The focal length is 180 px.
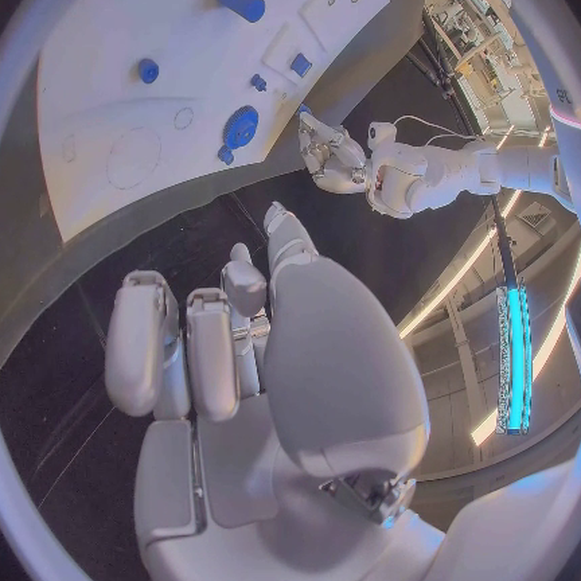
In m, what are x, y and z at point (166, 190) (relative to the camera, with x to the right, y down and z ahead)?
(-0.179, -0.114, 0.209)

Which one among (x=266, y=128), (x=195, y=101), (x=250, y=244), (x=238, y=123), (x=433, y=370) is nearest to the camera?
(x=195, y=101)

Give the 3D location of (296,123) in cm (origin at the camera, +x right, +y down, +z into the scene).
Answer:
(1.4, -32.0, 36.2)

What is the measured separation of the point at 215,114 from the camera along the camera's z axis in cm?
17.7

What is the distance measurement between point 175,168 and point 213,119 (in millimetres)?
73

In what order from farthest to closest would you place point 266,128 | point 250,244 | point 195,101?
1. point 250,244
2. point 266,128
3. point 195,101

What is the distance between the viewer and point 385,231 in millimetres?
1000

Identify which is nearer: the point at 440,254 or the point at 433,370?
the point at 440,254

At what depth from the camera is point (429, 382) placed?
2.232m

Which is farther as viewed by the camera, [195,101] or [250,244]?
[250,244]

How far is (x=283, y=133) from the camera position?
360 mm

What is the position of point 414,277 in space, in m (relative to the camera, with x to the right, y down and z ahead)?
(0.845, -0.065, 1.063)

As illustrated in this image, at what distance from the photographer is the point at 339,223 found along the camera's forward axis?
3.348ft

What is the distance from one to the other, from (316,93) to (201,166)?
0.923 ft

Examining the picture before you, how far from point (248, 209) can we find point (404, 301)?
114.3 cm

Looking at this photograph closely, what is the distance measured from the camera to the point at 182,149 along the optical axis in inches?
7.01

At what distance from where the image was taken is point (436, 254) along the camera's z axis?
99.9cm

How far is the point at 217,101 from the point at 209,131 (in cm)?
3.8

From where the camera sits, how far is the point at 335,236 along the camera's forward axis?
104.6cm

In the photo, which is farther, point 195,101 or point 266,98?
point 266,98

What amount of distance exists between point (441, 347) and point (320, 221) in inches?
108.94

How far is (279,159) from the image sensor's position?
47.3 cm

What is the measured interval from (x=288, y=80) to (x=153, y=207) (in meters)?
0.262
